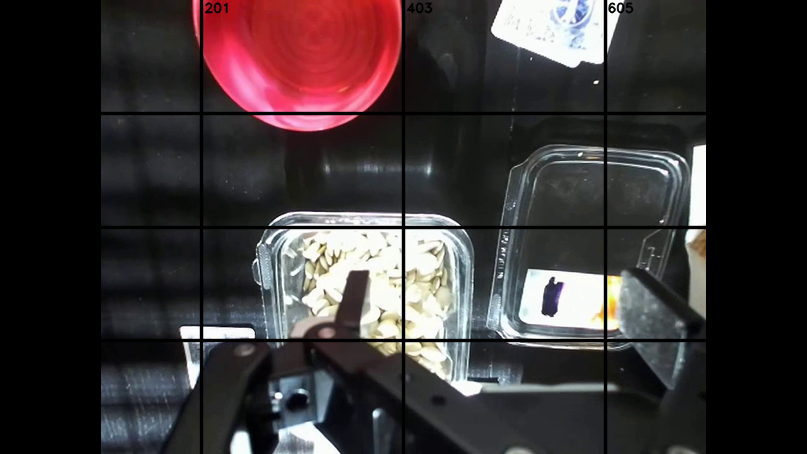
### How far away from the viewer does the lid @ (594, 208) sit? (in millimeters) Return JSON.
{"result_mm": 358}

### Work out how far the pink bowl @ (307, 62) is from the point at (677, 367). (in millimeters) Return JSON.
{"result_mm": 290}

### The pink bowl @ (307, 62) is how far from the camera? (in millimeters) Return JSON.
{"result_mm": 325}

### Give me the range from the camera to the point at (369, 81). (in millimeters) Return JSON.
{"result_mm": 312}

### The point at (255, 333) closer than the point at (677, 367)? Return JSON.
{"result": false}

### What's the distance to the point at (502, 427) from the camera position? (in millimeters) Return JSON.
{"result_mm": 74}

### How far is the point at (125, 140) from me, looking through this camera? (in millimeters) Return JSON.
{"result_mm": 355}

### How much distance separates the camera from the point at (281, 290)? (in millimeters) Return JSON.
{"result_mm": 346}

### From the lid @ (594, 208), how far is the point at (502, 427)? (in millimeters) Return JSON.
{"result_mm": 317}

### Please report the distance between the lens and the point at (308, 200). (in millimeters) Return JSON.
{"result_mm": 367}

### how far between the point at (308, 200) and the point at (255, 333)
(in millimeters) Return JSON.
{"result_mm": 140}

